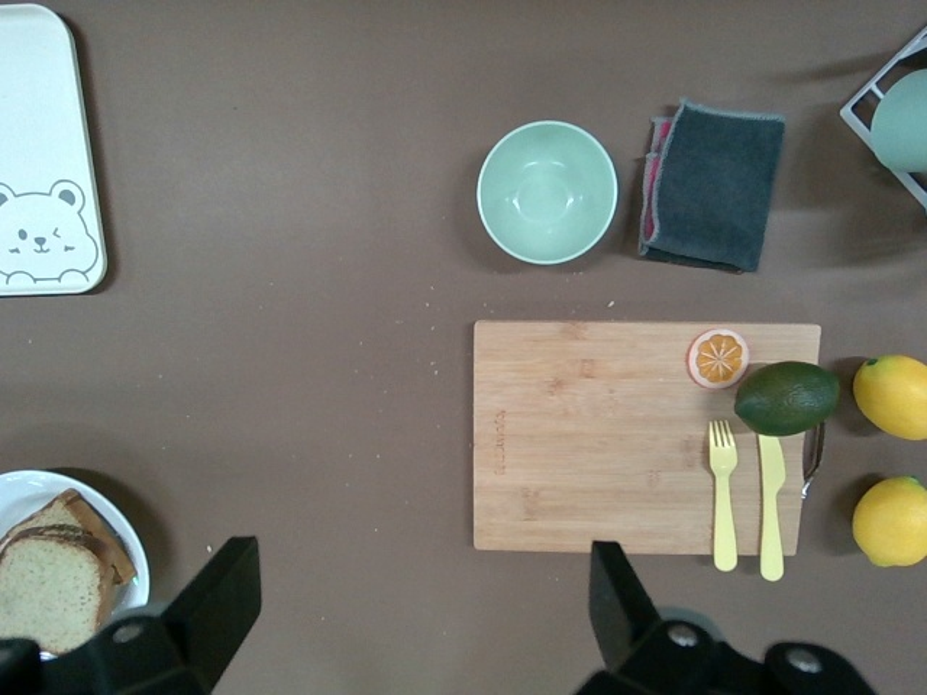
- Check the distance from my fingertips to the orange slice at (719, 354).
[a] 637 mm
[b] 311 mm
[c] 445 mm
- [c]
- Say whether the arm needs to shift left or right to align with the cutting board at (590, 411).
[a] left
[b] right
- [b]
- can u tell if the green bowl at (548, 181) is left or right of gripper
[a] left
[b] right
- [b]
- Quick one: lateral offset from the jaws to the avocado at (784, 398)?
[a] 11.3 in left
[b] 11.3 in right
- [b]
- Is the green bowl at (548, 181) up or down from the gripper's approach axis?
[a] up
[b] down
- [a]
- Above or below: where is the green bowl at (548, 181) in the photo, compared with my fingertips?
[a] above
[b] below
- [a]
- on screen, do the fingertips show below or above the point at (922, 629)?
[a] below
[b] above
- [b]
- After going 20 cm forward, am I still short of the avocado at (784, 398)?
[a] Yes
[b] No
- [a]
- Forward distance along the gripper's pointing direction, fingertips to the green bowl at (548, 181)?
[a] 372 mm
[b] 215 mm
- [a]
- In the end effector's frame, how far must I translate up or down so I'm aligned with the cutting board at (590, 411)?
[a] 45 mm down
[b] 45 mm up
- [a]
